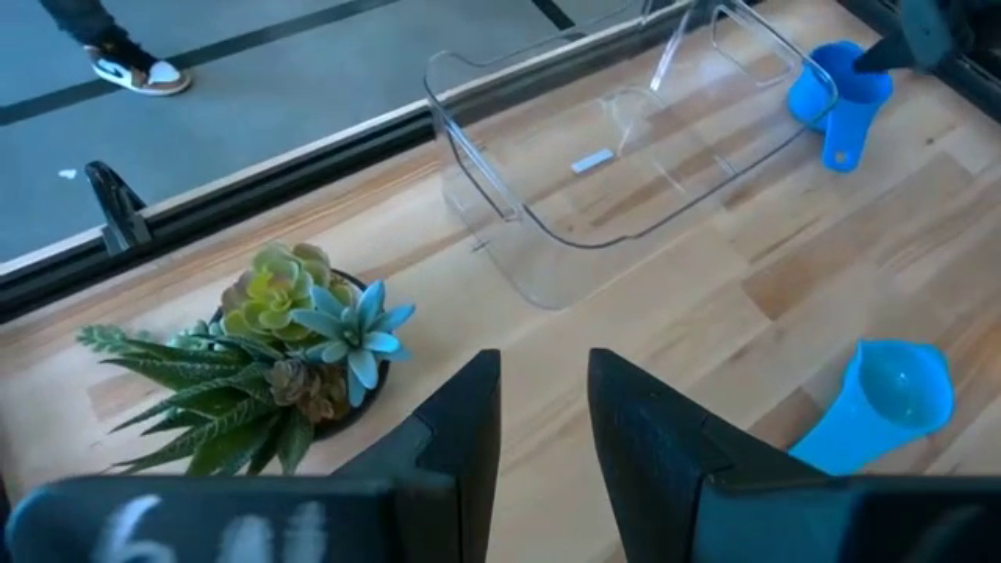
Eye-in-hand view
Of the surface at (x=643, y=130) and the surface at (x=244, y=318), the surface at (x=244, y=318) is higher.
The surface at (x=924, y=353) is 0.035 metres above the table.
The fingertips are 0.223 metres off the table.
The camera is 0.328 metres above the table.
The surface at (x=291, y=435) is 0.082 metres above the table.
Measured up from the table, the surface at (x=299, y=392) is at 0.098 metres.
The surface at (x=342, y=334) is 0.091 metres above the table.
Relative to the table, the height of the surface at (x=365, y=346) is 0.091 metres.
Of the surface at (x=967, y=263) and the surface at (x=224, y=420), the surface at (x=967, y=263) is lower.
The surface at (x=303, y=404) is 0.088 metres above the table.
